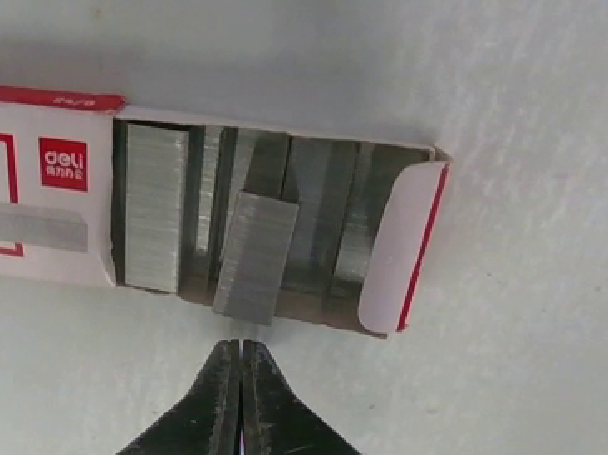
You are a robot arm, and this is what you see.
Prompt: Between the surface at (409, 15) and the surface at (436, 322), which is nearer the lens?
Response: the surface at (409, 15)

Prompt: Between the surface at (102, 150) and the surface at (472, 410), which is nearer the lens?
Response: the surface at (102, 150)

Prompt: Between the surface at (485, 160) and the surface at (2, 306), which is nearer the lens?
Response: the surface at (485, 160)

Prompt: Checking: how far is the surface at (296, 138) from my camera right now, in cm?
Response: 12.7 centimetres

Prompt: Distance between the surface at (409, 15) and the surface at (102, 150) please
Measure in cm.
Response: 6.1 centimetres

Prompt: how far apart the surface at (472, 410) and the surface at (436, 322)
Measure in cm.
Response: 2.6 centimetres

